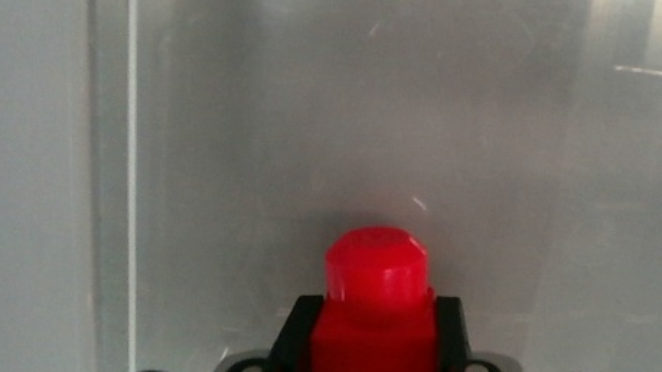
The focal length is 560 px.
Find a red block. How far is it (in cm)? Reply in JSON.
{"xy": [374, 336], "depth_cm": 13.0}
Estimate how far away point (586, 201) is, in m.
0.16
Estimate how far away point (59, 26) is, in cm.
14.9
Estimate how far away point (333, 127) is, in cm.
15.3
